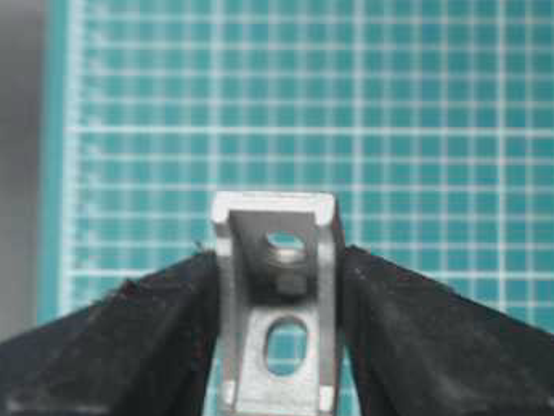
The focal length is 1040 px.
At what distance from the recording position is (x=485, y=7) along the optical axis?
36.5cm

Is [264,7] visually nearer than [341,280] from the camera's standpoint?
No

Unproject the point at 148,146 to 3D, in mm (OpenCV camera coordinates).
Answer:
(-43, -21, 353)

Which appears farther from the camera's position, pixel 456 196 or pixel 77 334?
pixel 456 196

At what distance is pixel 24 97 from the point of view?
361 millimetres

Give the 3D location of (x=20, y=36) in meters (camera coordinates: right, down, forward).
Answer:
(-0.089, -0.059, 0.362)

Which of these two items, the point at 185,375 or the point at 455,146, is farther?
the point at 455,146

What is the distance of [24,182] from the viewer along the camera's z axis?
14.16 inches

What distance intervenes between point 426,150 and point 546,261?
0.055 metres

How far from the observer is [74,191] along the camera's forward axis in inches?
13.80

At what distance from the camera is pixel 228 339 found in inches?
6.27

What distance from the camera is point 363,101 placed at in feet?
1.177

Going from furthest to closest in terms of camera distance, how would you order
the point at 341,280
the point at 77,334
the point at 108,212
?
the point at 108,212, the point at 341,280, the point at 77,334

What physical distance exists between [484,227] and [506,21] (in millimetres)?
72

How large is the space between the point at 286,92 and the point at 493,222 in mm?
83

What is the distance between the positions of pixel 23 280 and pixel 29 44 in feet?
0.268

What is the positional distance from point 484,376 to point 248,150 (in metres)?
0.263

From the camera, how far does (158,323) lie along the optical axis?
11.5cm

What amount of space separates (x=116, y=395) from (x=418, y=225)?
0.877ft

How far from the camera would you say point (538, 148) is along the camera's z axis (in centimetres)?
35.9

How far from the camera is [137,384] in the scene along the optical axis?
99mm

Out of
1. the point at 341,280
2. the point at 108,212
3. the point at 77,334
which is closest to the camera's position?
the point at 77,334

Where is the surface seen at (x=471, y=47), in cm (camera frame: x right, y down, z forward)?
(6.7, -5.5, 36.3)
